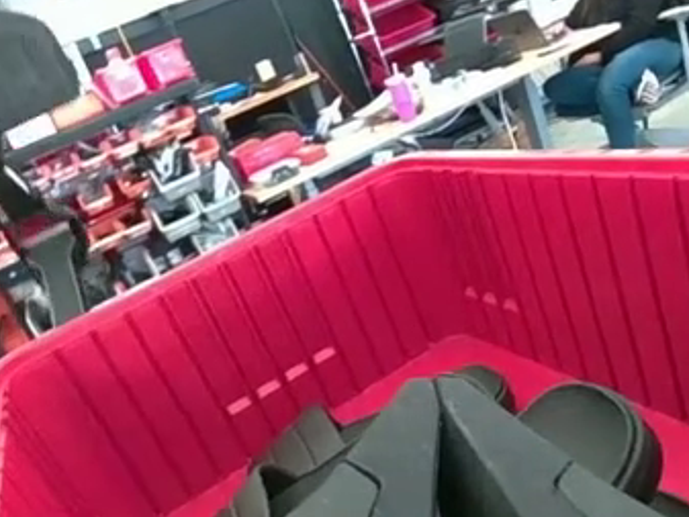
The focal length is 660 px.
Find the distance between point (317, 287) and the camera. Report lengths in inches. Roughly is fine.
25in.

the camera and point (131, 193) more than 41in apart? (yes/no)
Yes.

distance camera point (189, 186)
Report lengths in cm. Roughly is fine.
232cm.

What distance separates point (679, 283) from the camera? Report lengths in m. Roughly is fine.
0.39m.

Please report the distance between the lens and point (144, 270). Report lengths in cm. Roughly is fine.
237cm.

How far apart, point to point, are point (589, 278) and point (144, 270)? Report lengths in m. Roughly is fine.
2.10m.

